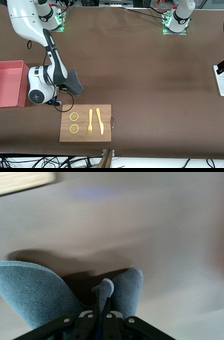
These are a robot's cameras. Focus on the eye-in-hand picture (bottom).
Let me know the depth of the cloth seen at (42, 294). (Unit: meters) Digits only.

0.137

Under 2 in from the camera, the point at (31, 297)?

No.

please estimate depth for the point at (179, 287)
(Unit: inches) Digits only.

9.9

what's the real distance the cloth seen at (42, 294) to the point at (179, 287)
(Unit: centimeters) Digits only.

22.9

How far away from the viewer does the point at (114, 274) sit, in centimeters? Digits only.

21.3

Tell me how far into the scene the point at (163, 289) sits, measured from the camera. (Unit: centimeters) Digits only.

24.9

